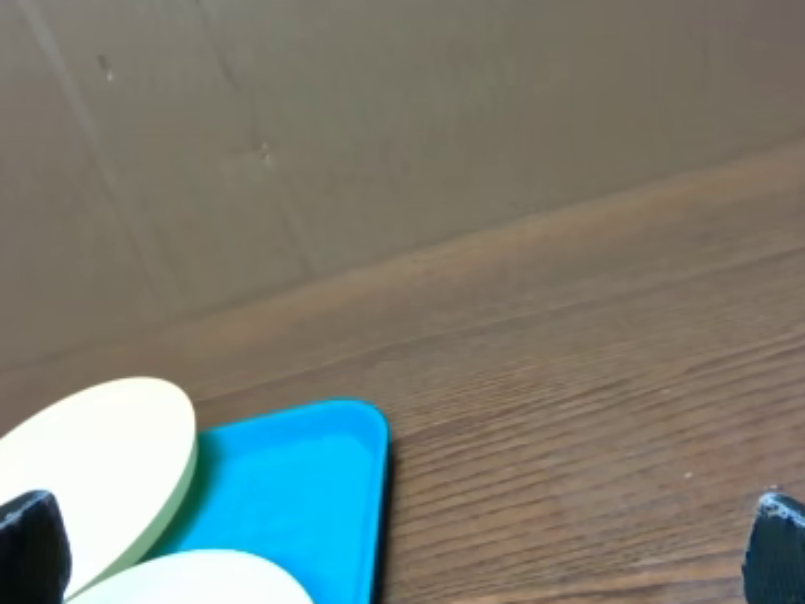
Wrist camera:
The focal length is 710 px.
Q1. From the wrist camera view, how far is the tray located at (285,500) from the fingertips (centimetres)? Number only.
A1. 31.6

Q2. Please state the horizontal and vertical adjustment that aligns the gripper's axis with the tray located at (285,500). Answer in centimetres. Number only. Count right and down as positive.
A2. -6.6, 20.6

